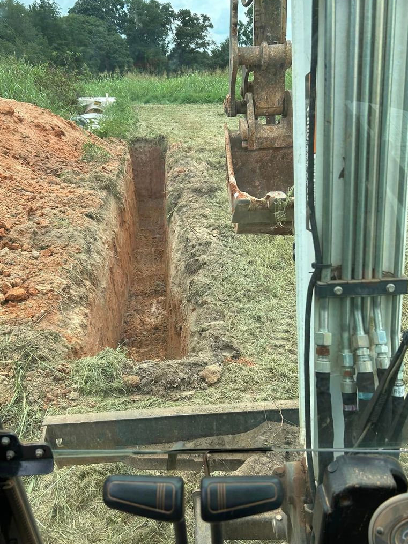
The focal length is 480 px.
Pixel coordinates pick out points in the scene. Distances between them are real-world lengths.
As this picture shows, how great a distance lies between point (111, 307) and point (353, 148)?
5.83 meters

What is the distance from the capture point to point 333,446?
1.69 meters

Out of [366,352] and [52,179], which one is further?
[52,179]

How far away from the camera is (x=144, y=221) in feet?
39.8

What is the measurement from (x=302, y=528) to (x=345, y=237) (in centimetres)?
95

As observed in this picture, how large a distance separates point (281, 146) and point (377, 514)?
156 inches

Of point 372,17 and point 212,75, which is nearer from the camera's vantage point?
point 372,17

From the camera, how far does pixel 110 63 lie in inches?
73.9

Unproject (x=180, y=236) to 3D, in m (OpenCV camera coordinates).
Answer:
(-0.35, -0.54, 7.13)

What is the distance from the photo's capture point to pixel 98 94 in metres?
7.87

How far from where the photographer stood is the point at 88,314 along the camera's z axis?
5254 millimetres

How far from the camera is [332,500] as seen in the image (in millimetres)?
1209

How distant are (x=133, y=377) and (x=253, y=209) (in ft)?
5.80

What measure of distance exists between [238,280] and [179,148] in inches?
220

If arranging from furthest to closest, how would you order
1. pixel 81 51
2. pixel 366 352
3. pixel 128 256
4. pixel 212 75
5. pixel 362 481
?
pixel 128 256 → pixel 212 75 → pixel 81 51 → pixel 366 352 → pixel 362 481

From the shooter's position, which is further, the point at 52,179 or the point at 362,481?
the point at 52,179

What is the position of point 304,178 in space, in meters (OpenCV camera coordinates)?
(0.33, -0.31, 1.58)

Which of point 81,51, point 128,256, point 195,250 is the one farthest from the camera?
point 128,256

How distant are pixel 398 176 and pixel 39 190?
5.94 m

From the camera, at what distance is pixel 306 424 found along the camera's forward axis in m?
1.82

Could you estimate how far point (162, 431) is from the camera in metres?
3.16

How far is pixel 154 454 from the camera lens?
4.69 feet

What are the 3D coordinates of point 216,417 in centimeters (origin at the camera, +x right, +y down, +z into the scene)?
(9, 99, 324)
